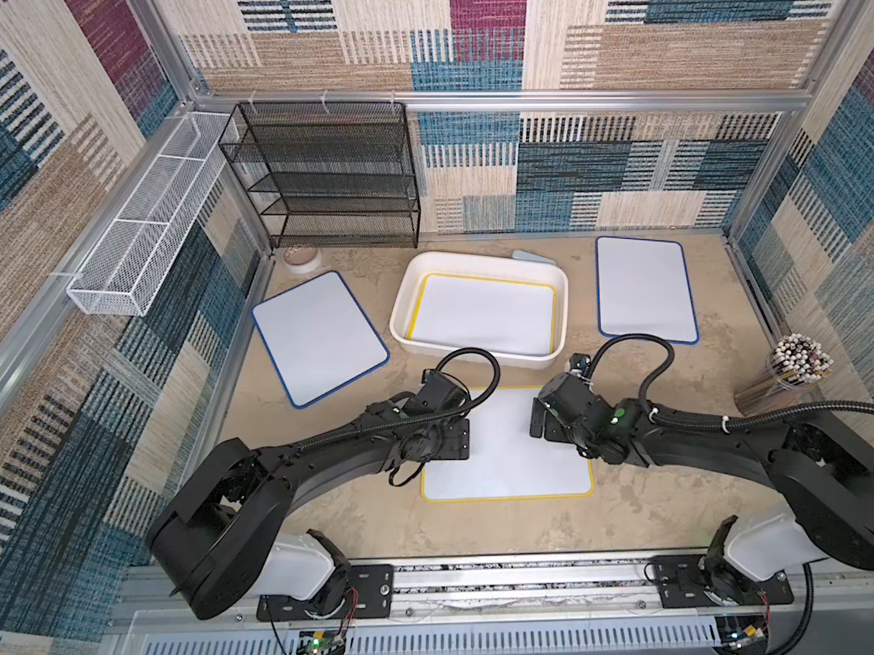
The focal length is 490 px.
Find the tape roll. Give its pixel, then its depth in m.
(301, 258), 1.186 m
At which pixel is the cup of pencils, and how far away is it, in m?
(791, 358), 0.794 m
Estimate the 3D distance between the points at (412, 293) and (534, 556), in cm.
57.5
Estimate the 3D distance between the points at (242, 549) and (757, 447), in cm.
49.2
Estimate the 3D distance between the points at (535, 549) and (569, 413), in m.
0.263
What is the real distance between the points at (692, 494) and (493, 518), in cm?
34.4
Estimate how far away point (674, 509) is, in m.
0.827
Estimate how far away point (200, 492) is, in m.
0.451
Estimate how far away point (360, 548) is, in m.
0.800
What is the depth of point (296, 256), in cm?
120.1
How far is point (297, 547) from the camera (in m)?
0.574
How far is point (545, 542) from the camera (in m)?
0.798
